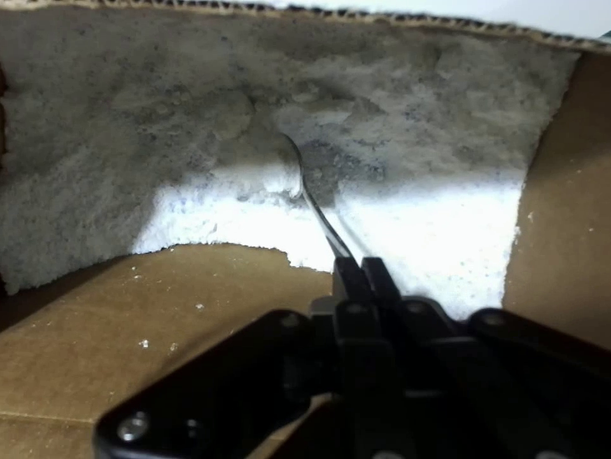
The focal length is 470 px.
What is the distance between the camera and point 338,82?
27.1 centimeters
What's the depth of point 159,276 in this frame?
29.0 centimeters
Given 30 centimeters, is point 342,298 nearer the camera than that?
yes
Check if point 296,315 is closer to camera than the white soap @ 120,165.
yes
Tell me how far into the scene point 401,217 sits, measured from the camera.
29.9 centimeters
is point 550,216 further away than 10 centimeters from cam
yes
